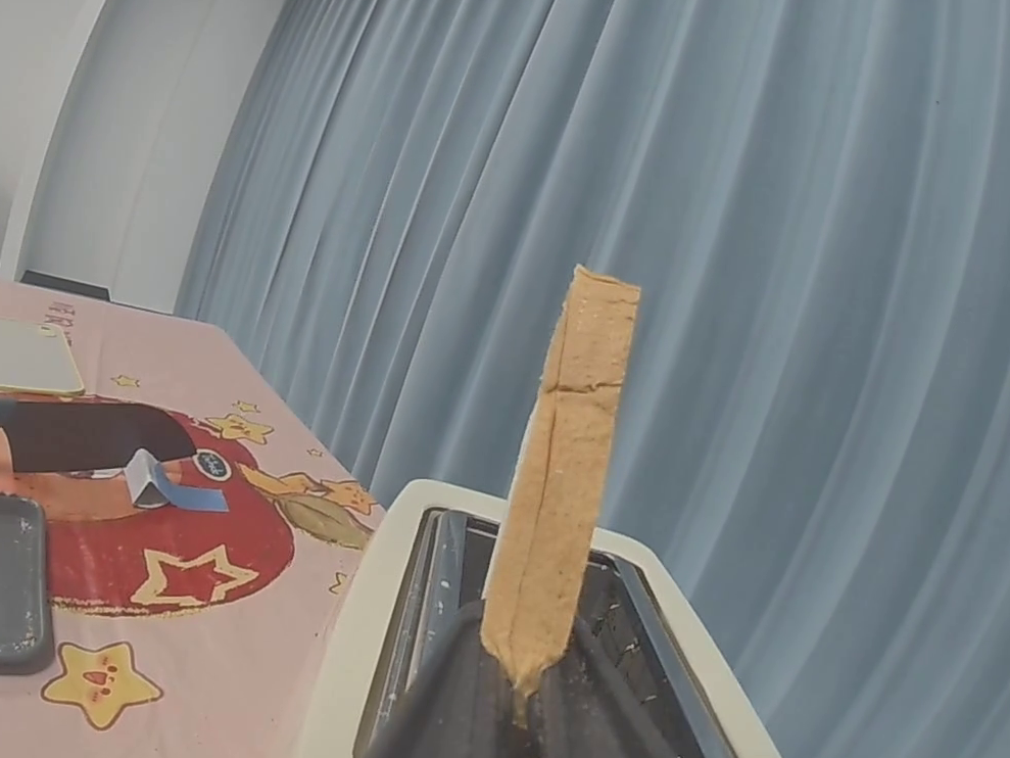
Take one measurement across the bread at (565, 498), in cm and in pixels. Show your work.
Physical span: about 1.5 cm
Endpoints: (512, 485), (602, 507)
Span in the image = sqrt((602 - 512)^2 + (507 - 485)^2) = 93 px
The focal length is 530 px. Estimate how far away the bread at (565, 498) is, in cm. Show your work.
Depth = focal length * physical span / span in the image = 530 * 1.5 / 93 = 8.5 cm
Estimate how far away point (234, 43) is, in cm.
320.9
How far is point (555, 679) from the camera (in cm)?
7.3
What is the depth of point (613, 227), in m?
0.998
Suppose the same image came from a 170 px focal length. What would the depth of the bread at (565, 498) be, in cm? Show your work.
Depth = focal length * physical span / span in the image = 170 * 1.5 / 93 = 2.7 cm
